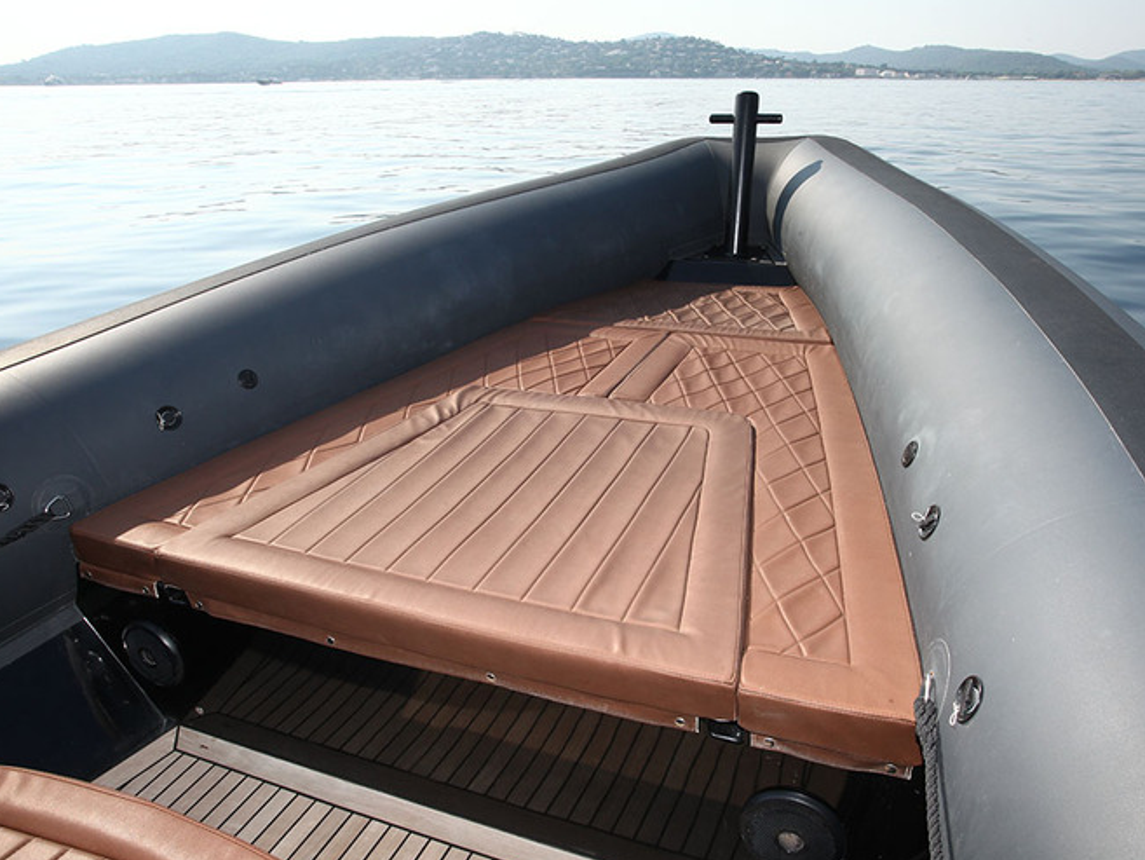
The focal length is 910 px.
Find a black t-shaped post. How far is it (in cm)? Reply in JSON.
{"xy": [743, 164], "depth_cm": 325.2}
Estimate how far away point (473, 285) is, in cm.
248.1
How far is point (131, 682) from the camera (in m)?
1.677
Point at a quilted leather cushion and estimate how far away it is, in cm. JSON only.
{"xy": [508, 550], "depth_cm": 149.6}
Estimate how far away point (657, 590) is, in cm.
139.2
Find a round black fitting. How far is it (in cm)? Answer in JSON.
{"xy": [793, 832], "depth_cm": 132.9}
